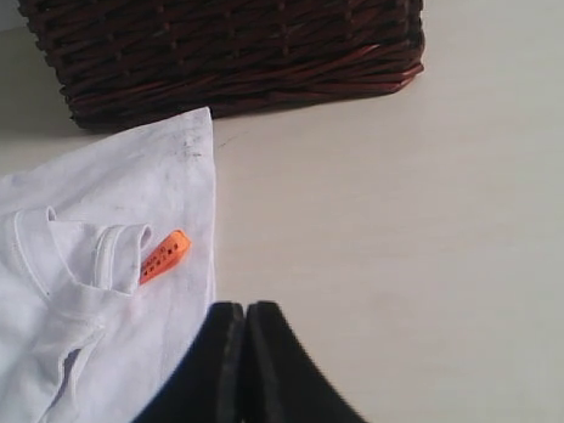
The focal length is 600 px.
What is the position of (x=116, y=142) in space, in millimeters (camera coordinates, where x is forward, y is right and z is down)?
(454, -128, -53)

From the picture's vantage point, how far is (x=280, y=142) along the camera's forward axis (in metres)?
0.422

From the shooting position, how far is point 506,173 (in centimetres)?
36.6

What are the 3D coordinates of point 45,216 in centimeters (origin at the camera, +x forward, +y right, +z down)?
(34.4, -13.9, 0.3)

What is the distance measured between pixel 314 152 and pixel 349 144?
2.4cm

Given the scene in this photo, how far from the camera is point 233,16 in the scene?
405 millimetres

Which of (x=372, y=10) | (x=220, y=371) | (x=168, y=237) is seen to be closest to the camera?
(x=220, y=371)

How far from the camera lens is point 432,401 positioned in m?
0.273

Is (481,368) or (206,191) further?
(206,191)

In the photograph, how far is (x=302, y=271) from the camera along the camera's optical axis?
335mm

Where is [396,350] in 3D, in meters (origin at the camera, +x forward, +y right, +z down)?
(0.293, 0.054, 0.065)

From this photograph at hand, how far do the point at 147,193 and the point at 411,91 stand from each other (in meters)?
0.204

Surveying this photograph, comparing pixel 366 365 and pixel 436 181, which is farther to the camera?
pixel 436 181

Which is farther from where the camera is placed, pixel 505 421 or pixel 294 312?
pixel 294 312

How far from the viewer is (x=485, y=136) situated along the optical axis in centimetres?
39.2

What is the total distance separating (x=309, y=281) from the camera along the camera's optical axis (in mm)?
329

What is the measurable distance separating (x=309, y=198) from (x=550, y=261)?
13.6 cm

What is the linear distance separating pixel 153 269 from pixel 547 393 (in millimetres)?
207

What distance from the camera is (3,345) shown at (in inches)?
12.46

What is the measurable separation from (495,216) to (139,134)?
26.4 centimetres

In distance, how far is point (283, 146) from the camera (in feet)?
1.370

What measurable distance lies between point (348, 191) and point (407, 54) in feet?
0.415

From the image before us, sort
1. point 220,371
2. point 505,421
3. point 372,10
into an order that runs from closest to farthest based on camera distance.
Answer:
1. point 220,371
2. point 505,421
3. point 372,10
